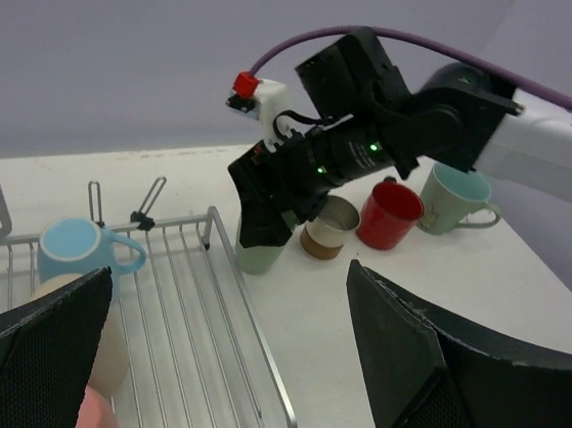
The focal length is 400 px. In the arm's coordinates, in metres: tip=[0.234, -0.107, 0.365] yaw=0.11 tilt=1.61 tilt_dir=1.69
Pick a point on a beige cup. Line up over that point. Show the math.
Beige cup: pixel (107, 350)
Going straight down, the gripper lands: below the picture
Offset right in the picture ≈ -0.073 m
Offset up in the picture ≈ 0.080 m
Picture right, in the arm's axes = (cos(yaw), sin(yaw)) = (cos(0.11), sin(0.11)) = (0.994, 0.110)
Picture up, in the arm's axes = (-sin(yaw), cos(yaw)) = (-0.110, 0.994)
Move = offset right × picture right + offset up × picture up = -0.073 × (0.994, 0.110) + 0.080 × (-0.110, 0.994) = (-0.081, 0.071) m
New position = tip + move = (0.234, -0.107) + (-0.081, 0.071) = (0.153, -0.036) m
Distance to move = √((-0.081)² + 0.071²) = 0.108 m
Lined up to begin with (within 0.02 m)? 0.108 ≥ 0.02, so no
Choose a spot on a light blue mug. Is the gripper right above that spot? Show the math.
Light blue mug: pixel (81, 251)
Going straight down, the gripper lands: below the picture
Offset right in the picture ≈ -0.117 m
Offset up in the picture ≈ 0.169 m
Picture right, in the arm's axes = (cos(yaw), sin(yaw)) = (cos(0.11), sin(0.11)) = (0.994, 0.110)
Picture up, in the arm's axes = (-sin(yaw), cos(yaw)) = (-0.110, 0.994)
Move = offset right × picture right + offset up × picture up = -0.117 × (0.994, 0.110) + 0.169 × (-0.110, 0.994) = (-0.135, 0.155) m
New position = tip + move = (0.234, -0.107) + (-0.135, 0.155) = (0.099, 0.048) m
Distance to move = √((-0.135)² + 0.155²) = 0.206 m
Lined up (within 0.02 m)? 0.206 ≥ 0.02, so no
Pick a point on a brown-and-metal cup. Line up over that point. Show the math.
Brown-and-metal cup: pixel (331, 228)
Going straight down, the gripper lands: below the picture
Offset right in the picture ≈ 0.182 m
Offset up in the picture ≈ 0.315 m
Picture right, in the arm's axes = (cos(yaw), sin(yaw)) = (cos(0.11), sin(0.11)) = (0.994, 0.110)
Picture up, in the arm's axes = (-sin(yaw), cos(yaw)) = (-0.110, 0.994)
Move = offset right × picture right + offset up × picture up = 0.182 × (0.994, 0.110) + 0.315 × (-0.110, 0.994) = (0.146, 0.333) m
New position = tip + move = (0.234, -0.107) + (0.146, 0.333) = (0.380, 0.226) m
Distance to move = √(0.146² + 0.333²) = 0.364 m
Lined up to begin with (within 0.02 m)? 0.364 ≥ 0.02, so no
